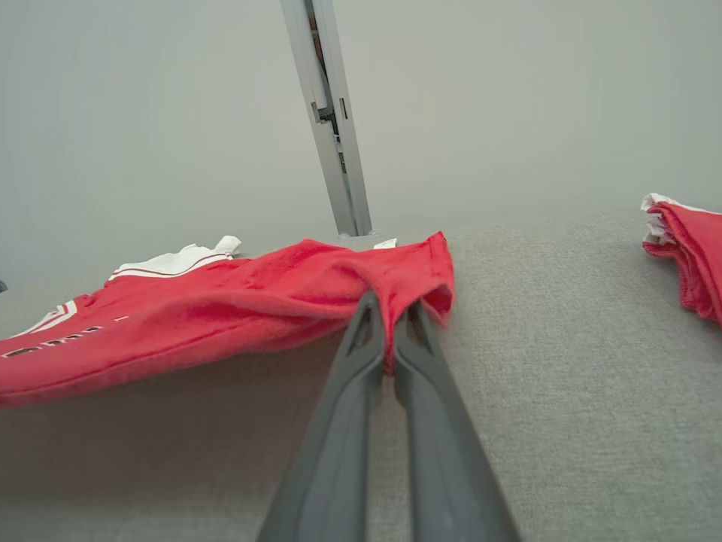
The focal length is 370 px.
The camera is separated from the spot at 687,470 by 16.9 centimeters.
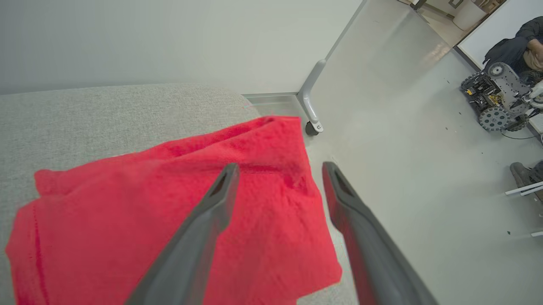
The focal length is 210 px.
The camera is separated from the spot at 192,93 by 32.0 centimeters.
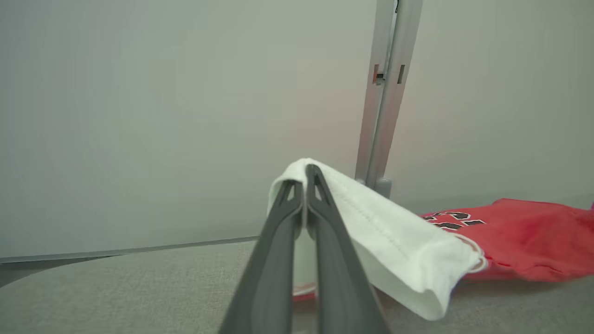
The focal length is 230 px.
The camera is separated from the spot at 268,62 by 38.8 centimeters.
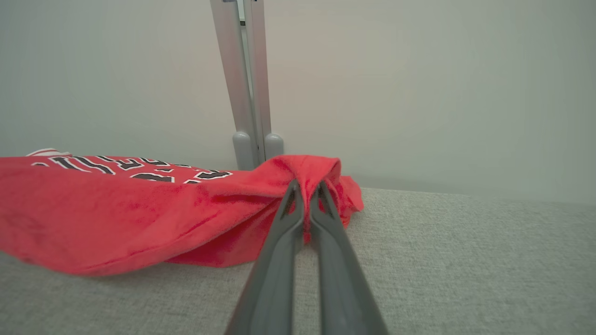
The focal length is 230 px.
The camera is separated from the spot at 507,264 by 16.5 centimeters.
